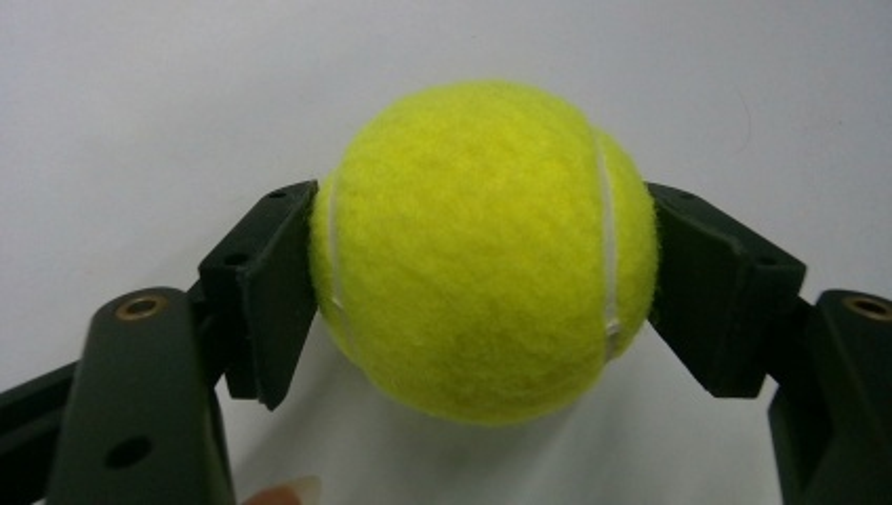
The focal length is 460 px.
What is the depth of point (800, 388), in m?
0.071
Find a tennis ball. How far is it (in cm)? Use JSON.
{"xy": [484, 236], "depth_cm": 5.6}
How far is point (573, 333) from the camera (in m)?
0.060
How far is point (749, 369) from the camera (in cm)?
8.0
